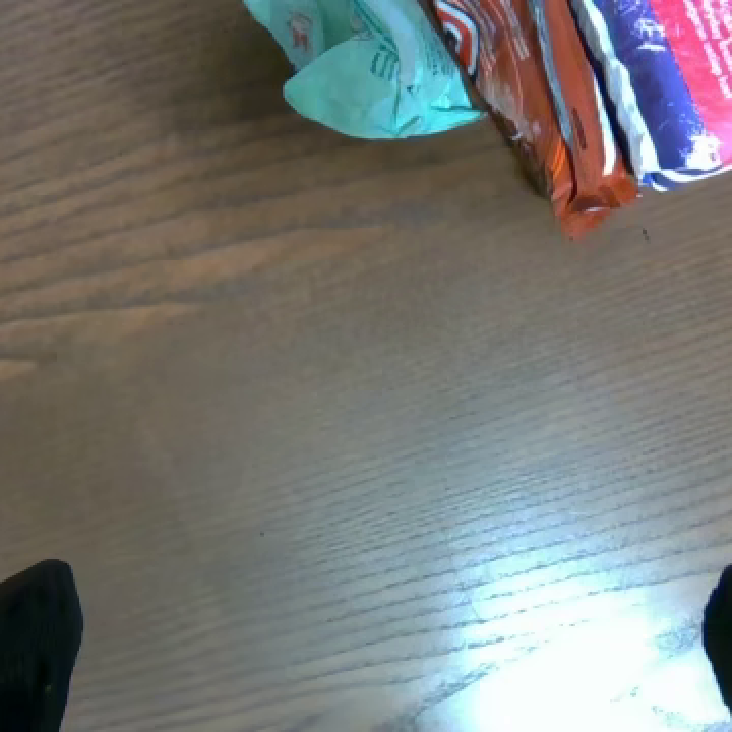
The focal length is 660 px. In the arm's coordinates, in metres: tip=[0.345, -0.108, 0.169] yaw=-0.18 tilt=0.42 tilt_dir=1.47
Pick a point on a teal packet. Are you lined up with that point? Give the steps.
Teal packet: at (375, 84)
Where the gripper would land: (399, 433)
Gap right in the image ≈ -0.008 m
Gap up in the image ≈ 0.125 m
Image right, in the arm's axes = (cos(yaw), sin(yaw)) = (cos(-0.18), sin(-0.18)) = (0.984, -0.179)
Image up, in the arm's axes = (-sin(yaw), cos(yaw)) = (0.179, 0.984)
Move = gap right × image right + gap up × image up = -0.008 × (0.984, -0.179) + 0.125 × (0.179, 0.984) = (0.015, 0.124) m
New position = tip + move = (0.345, -0.108) + (0.015, 0.124) = (0.360, 0.016) m
Distance to move = √(0.015² + 0.124²) = 0.125 m
Lined up (within 0.02 m)? 0.125 ≥ 0.02, so no
